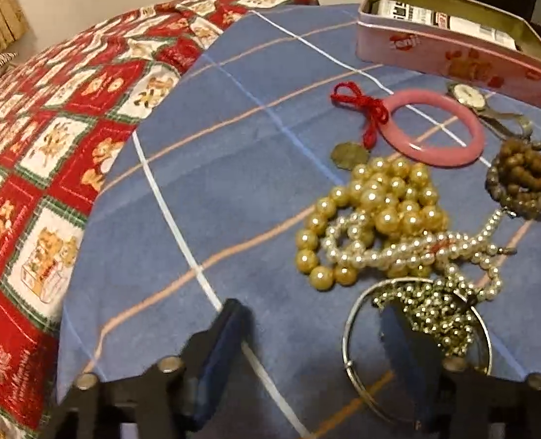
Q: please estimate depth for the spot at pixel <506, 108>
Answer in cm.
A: 18.3 cm.
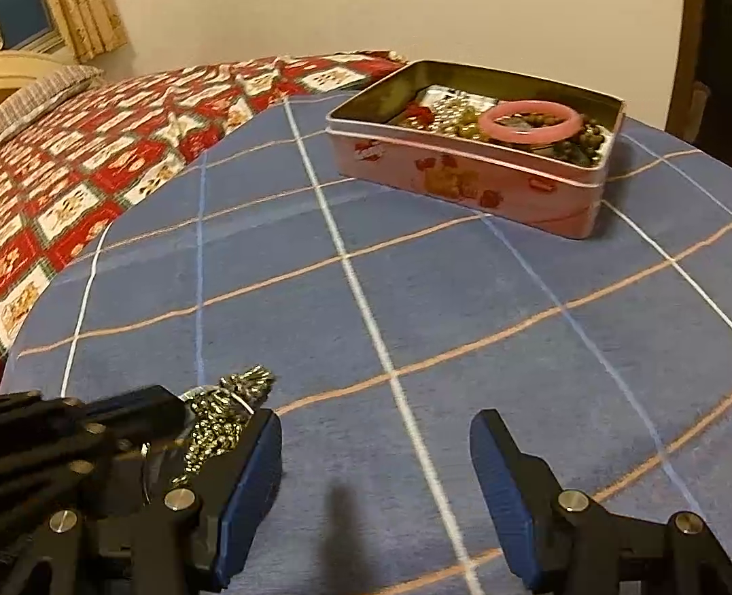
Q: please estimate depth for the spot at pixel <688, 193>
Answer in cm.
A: 23.8 cm.
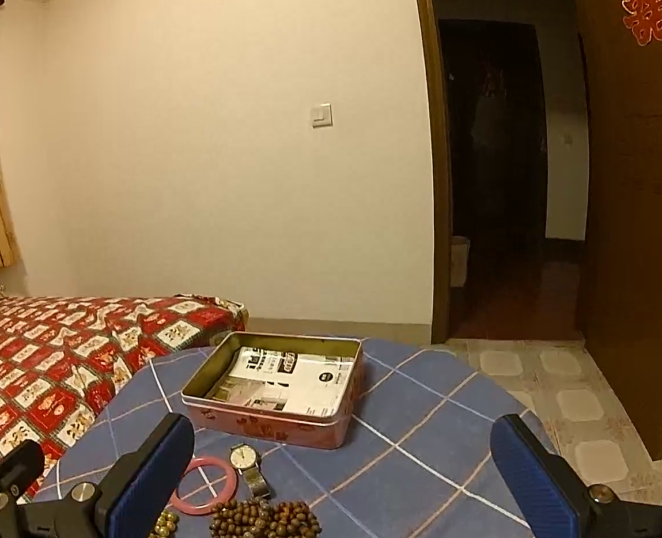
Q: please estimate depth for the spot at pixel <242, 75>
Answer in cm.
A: 138.1 cm.
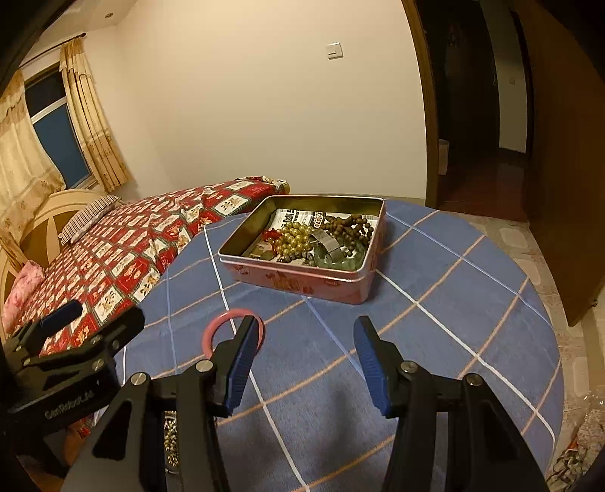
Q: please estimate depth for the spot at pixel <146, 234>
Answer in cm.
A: 54.6 cm.
